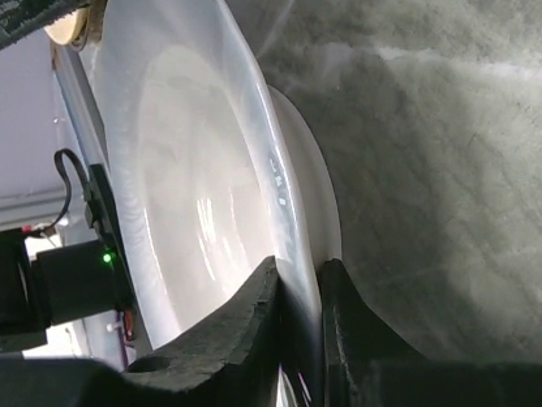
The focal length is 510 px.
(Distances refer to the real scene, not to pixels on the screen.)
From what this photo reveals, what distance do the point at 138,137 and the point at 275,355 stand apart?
14.4 centimetres

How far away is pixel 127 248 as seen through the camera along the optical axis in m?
0.26

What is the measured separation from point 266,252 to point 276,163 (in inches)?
3.28

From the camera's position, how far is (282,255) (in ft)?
0.39

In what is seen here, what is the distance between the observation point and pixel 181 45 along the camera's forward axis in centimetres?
17.4

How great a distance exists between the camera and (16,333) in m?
0.39

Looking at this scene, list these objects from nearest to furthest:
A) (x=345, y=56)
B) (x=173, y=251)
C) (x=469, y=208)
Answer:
1. (x=469, y=208)
2. (x=345, y=56)
3. (x=173, y=251)

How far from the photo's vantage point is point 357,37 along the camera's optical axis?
5.22 inches

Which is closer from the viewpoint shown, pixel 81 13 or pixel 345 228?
pixel 345 228

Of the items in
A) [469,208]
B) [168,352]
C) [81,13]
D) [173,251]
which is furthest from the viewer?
[81,13]

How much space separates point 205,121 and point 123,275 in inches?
10.72

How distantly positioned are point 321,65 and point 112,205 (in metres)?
0.35

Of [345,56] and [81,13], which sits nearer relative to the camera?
[345,56]

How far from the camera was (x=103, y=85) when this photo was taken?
22.8 cm

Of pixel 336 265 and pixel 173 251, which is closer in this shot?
pixel 336 265

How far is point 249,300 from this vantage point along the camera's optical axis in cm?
10.6

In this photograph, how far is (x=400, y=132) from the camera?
12.5 centimetres

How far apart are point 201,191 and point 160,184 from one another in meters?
0.03

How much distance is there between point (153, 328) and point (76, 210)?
0.37 meters

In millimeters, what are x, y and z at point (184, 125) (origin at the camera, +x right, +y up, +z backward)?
(-34, 31, -209)

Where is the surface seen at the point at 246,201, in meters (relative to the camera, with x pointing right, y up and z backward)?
(-0.009, 0.001, -0.190)

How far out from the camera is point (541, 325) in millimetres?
98

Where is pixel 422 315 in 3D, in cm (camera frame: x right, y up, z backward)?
(3.9, -2.9, -13.0)
